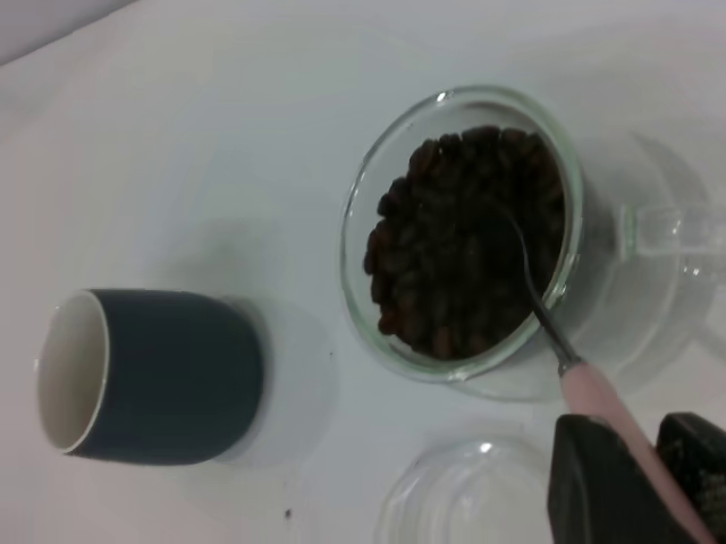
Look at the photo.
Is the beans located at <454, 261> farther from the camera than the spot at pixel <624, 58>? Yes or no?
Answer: no
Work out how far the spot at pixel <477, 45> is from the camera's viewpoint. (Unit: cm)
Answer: roughly 30.9cm
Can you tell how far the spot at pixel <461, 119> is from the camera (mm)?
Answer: roughly 227mm
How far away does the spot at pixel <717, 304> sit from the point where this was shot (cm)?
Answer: roughly 22.2cm
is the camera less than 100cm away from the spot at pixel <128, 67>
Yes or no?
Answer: yes
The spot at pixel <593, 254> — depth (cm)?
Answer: roughly 24.6cm
